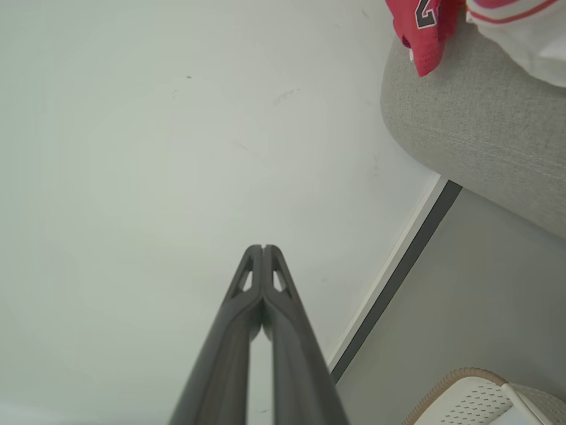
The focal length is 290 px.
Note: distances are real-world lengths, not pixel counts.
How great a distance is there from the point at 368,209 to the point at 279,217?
19.6 centimetres

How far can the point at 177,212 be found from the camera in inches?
22.81

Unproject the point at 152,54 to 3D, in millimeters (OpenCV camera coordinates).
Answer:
(-215, -260, 474)

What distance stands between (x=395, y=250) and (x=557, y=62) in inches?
22.60

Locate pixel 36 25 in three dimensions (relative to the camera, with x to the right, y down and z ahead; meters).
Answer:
(-0.389, -0.297, 0.432)

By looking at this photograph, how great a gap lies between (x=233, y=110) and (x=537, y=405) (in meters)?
0.593

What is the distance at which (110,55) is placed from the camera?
1.523ft

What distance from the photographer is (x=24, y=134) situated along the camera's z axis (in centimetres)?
48.6

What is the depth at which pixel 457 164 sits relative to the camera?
0.290m

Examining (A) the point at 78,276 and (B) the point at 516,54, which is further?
(A) the point at 78,276

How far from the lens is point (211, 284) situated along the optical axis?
2.151 ft

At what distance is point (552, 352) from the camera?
1.331 ft

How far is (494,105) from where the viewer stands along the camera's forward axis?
221 millimetres

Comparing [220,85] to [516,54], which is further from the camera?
[220,85]

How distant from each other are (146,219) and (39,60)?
0.317 m

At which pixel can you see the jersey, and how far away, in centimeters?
(423, 23), 23.1 centimeters

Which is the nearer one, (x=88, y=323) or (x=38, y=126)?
(x=38, y=126)

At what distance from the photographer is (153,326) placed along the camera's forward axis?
2.230ft
